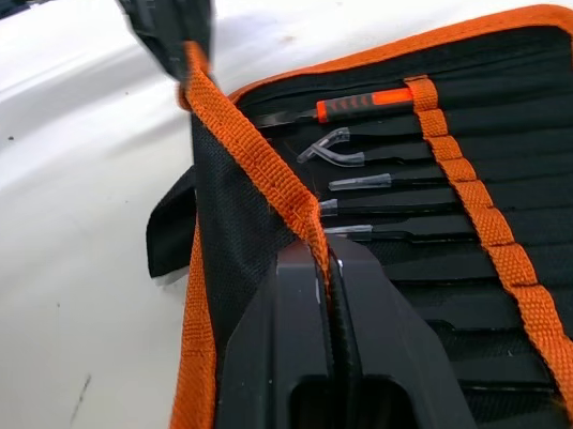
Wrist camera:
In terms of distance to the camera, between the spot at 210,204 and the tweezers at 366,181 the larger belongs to the tweezers at 366,181.
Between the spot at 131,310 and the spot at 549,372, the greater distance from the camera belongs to the spot at 131,310.
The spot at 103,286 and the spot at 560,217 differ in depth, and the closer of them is the spot at 560,217.
